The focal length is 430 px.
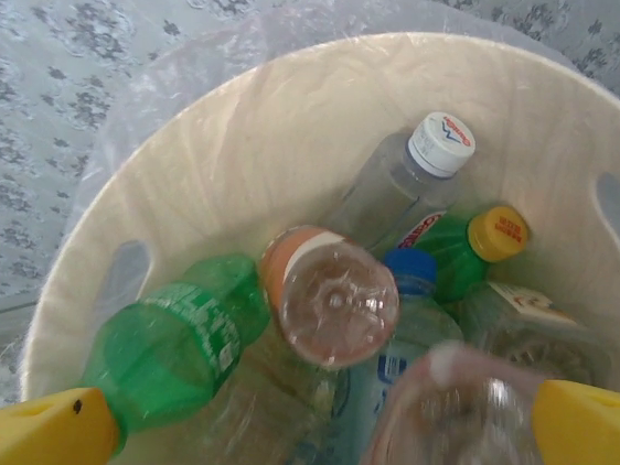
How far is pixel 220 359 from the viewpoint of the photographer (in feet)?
0.671

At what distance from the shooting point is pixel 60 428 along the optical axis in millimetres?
77

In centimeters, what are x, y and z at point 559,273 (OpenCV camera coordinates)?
(13.7, 2.3, 23.2)

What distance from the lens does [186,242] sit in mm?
279

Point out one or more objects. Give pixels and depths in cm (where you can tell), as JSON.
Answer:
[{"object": "blurred clear bottle", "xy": [458, 431]}, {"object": "bin", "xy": [237, 122], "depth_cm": 25.7}]

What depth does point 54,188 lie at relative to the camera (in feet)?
1.649

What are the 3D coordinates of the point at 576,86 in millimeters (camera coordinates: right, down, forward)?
(105, -58, 169)

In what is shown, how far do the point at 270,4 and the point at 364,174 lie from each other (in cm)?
18.2

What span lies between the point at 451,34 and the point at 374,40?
0.040m

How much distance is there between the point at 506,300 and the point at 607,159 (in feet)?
0.277

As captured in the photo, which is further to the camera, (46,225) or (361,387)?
(46,225)

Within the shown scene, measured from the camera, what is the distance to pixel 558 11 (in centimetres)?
36.7

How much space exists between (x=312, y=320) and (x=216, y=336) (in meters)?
0.053

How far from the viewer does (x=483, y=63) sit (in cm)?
20.1

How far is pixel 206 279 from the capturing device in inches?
9.44

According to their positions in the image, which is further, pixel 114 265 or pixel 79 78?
pixel 79 78

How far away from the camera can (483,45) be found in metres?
0.195

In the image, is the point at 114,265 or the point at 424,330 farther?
the point at 114,265
